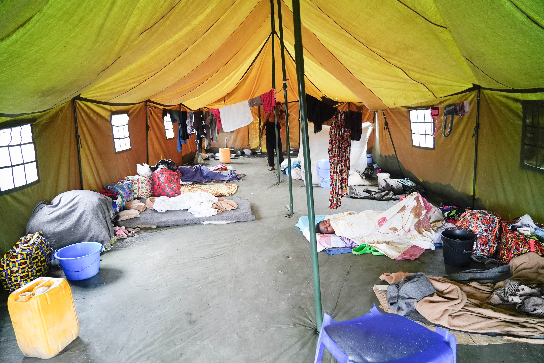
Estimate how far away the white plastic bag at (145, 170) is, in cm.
646.5
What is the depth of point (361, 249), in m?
3.861
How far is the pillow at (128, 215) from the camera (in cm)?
498.4
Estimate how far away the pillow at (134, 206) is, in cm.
534.8
